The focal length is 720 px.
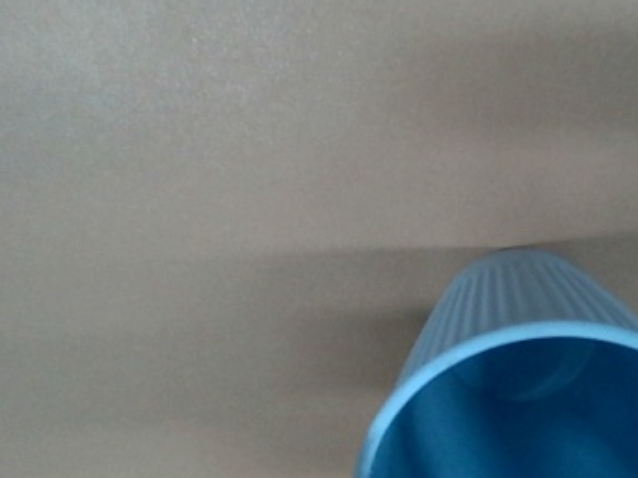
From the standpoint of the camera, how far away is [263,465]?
0.878ft

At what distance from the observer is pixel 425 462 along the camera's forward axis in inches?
7.57

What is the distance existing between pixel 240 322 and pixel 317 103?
8.0 cm

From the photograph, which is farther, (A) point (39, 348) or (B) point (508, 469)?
(A) point (39, 348)

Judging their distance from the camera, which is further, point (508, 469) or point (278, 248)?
point (278, 248)

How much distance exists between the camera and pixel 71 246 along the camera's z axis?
258 mm

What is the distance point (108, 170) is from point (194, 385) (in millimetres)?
80

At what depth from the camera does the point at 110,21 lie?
238mm

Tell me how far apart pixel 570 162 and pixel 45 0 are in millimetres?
171

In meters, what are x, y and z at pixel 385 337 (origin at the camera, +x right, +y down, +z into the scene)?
(0.023, 0.034, 0.248)

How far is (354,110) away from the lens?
0.23 meters

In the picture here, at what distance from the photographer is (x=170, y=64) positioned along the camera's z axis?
238mm

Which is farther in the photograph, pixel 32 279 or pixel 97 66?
pixel 32 279

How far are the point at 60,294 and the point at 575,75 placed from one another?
0.615 feet

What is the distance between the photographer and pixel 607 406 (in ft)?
0.69

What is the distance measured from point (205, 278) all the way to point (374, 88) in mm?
86

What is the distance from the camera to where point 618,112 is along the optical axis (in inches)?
8.54

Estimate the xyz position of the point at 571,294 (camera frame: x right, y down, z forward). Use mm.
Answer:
(56, 12, 154)

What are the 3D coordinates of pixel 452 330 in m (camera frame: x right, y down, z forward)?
(0.027, 0.018, 0.144)

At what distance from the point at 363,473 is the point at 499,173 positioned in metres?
0.12

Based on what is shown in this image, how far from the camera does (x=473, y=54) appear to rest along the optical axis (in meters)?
0.22

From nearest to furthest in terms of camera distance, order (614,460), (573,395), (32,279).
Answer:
1. (614,460)
2. (573,395)
3. (32,279)

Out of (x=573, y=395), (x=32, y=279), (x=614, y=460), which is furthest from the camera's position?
(x=32, y=279)
